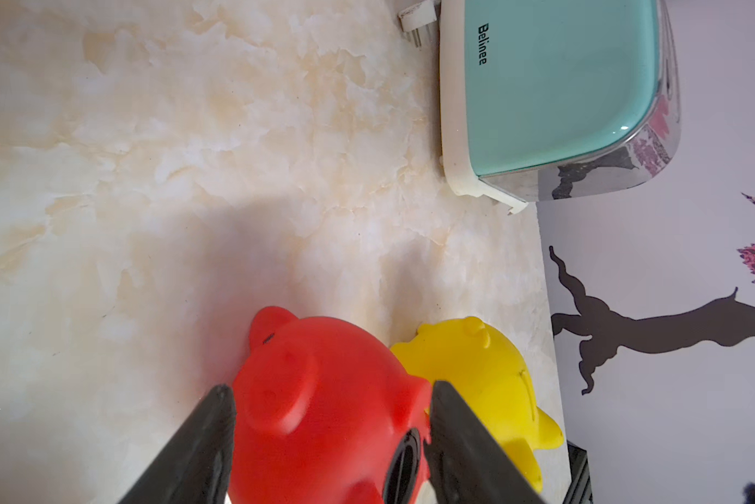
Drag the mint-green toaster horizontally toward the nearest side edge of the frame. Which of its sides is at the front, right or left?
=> right
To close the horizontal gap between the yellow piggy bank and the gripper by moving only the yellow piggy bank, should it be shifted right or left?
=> left
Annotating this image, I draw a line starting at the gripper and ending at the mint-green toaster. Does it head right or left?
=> right
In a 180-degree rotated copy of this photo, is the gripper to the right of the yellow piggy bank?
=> yes
